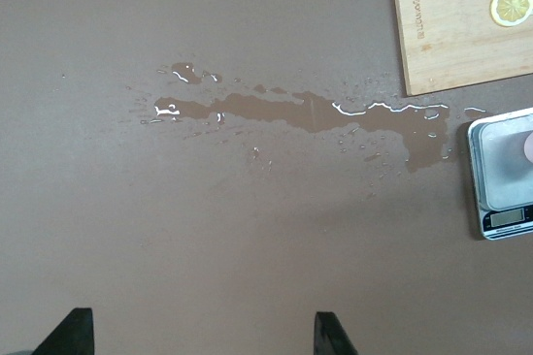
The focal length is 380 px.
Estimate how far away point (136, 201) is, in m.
0.639
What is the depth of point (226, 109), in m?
0.616
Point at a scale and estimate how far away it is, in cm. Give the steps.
Pixel: (504, 176)
Opposite edges: (501, 114), (501, 238)
Span in the image = 238 - 114 = 124 px
True span ~ 20.4 cm
Depth = focal length * true span / span in the image = 380 * 20.4 / 124 = 62.5 cm
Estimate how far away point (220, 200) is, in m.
0.638
